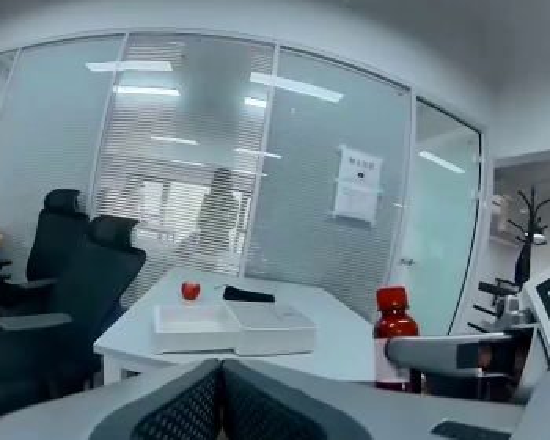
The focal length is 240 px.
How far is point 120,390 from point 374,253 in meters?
1.809

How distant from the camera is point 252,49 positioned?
1492 millimetres

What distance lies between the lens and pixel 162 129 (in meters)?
1.355

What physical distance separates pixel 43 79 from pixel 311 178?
2.087 meters

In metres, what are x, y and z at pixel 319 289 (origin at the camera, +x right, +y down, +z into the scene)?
(0.298, 0.444, 1.516)

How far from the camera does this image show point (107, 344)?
1.380 feet

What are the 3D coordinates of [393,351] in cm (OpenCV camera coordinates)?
(10.8, 11.0, 18.7)

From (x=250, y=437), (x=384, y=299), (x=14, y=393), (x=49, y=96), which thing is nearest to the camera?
(x=250, y=437)

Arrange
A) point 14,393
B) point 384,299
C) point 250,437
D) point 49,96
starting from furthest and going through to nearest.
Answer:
point 49,96
point 14,393
point 384,299
point 250,437

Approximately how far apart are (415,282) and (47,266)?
8.573 feet

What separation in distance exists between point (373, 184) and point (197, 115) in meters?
1.261

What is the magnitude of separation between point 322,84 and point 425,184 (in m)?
1.079

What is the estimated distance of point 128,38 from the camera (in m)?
1.274

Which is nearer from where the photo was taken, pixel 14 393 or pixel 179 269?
pixel 14 393

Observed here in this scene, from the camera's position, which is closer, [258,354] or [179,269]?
[258,354]

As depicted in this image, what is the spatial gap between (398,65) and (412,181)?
959mm

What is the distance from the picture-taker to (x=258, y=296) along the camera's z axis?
3.535 ft

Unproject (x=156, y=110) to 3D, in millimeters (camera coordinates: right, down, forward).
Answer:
(-724, -727, 1344)

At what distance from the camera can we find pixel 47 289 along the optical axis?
800mm

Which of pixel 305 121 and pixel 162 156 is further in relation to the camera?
pixel 305 121

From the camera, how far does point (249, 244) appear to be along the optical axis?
4.854 feet

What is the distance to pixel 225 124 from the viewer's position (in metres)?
1.449

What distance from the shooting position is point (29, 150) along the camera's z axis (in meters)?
1.095
